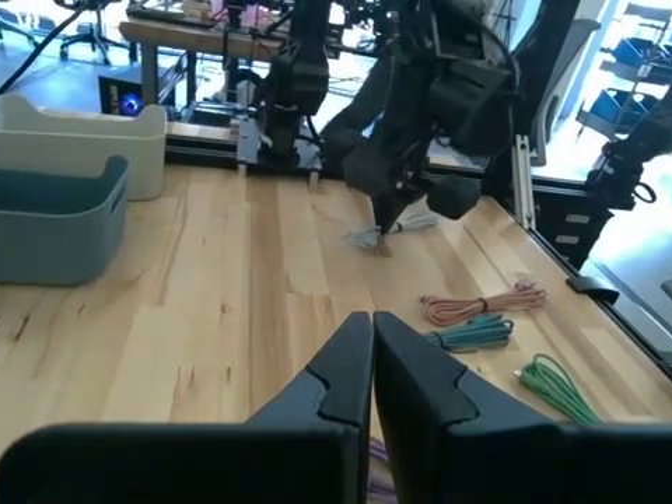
Input: Say the depth of pixel x=108, y=158. (Unit: cm)
Output: Estimated at 47.7 cm.
Input: Quick one: depth of pixel x=517, y=168 (cm)?
Output: I'd say 71.6 cm.
Input: What's the camera depth reading for pixel x=668, y=104 (cm)?
Output: Looks like 72.9 cm.
Input: Tell me if pixel x=422, y=245 is farther away than pixel x=39, y=324. Yes or no?
Output: Yes.
Input: is the camera less than 60 cm away from pixel x=121, y=345
Yes or no?
Output: Yes.
